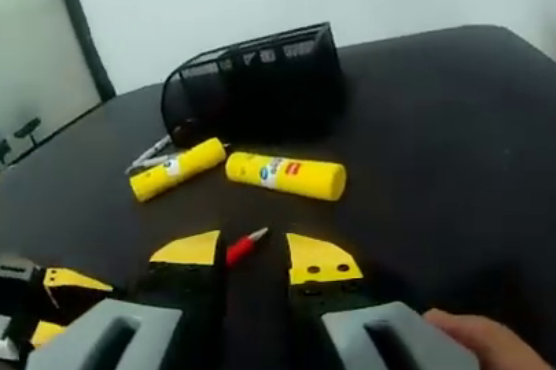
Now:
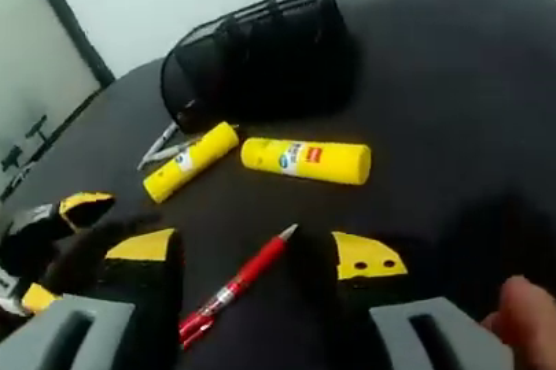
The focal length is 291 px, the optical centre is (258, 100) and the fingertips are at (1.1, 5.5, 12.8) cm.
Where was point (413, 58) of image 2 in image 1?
[401, 99]
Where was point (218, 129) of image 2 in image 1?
[209, 143]
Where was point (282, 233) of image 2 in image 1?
[251, 235]
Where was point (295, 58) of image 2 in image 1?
[290, 89]
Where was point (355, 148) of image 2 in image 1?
[330, 166]
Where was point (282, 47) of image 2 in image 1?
[280, 79]
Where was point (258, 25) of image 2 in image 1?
[259, 56]
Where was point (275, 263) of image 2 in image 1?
[242, 262]
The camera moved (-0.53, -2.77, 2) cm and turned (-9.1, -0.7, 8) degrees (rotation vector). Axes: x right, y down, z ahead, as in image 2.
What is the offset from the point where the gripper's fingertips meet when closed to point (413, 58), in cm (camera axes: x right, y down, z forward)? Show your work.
Same point in image 1: (401, 99)
Lens distortion: too large to triangulate
Estimated depth: about 28.8 cm
Right of the camera: about 17.3 cm
Down from the camera: about -4.7 cm
From the fingertips = (right, down, depth) - fingertips = (17.3, -4.7, 28.8) - (1.1, 5.5, 12.8) = (16.2, -10.2, 16.0) cm
Between the fingers? no
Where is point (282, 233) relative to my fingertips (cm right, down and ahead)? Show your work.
Same point in image 1: (251, 235)
Lens distortion: small
Without the rotation = (251, 235) rotated by (9.1, 0.7, -8) degrees = (270, 182)
Shift in y = 182 - 233 = -51 px
Pixels from centre = 182 - 100 = 82 px
Depth = (focal length * move down - pixels from centre * move ahead) / shift = (291 * (-2.77) - 82 * 2) / (-51) = (-806.07 - 164) / (-51) = -970.07 / (-51) = 19.0 cm
Right of the camera: about 1.7 cm
Down from the camera: about 9.4 cm
From the fingertips = (right, down, depth) - fingertips = (1.7, 9.4, 19.0) - (1.1, 5.5, 12.8) = (0.6, 3.9, 6.2) cm
Between the fingers? no
